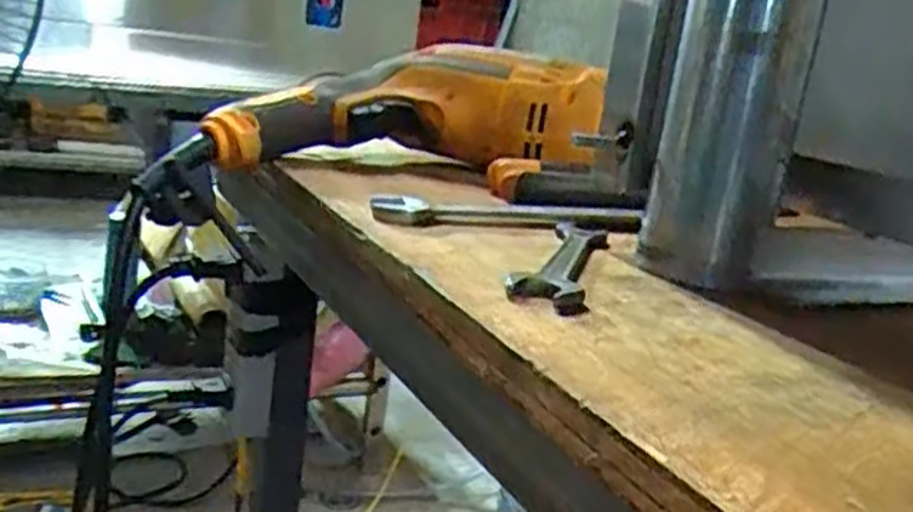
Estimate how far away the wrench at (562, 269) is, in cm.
35.6
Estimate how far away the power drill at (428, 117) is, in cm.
52.0
